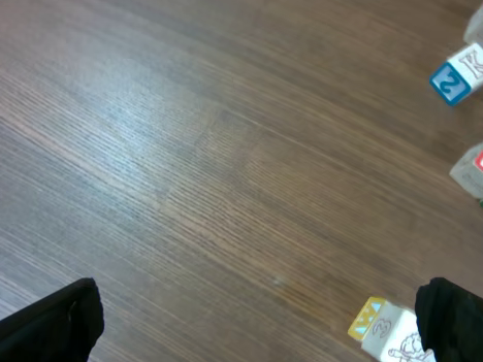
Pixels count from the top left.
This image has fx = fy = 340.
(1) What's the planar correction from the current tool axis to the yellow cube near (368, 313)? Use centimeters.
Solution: The sideways and vertical offset from the gripper's axis to the yellow cube near (368, 313) is 7 centimeters to the right and 10 centimeters down.
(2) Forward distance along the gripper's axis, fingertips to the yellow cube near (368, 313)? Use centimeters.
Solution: 9 centimeters or so.
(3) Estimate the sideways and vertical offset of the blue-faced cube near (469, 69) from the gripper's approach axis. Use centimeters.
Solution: To line the gripper up with the blue-faced cube near (469, 69) in its own frame, it should move 16 centimeters to the right and 4 centimeters up.
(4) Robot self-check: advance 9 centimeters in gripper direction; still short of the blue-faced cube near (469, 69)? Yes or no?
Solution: yes
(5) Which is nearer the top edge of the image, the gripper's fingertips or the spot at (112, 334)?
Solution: The gripper's fingertips are nearer the top of the image than the spot at (112, 334).
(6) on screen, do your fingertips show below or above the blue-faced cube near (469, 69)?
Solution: In the camera image, the fingertips are below the blue-faced cube near (469, 69).
